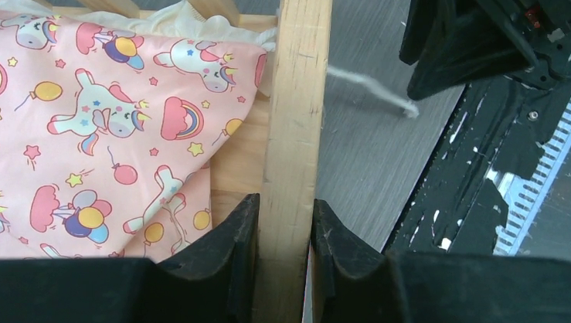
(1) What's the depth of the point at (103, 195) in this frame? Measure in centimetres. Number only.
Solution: 24.1
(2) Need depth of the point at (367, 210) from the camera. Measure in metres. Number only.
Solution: 0.393
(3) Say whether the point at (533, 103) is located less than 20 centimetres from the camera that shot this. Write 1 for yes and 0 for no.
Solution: 0
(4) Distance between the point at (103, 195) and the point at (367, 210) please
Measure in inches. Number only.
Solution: 10.9
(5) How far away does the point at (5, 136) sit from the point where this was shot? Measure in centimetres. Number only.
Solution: 23.4
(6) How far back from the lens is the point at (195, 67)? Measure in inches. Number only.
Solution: 10.3
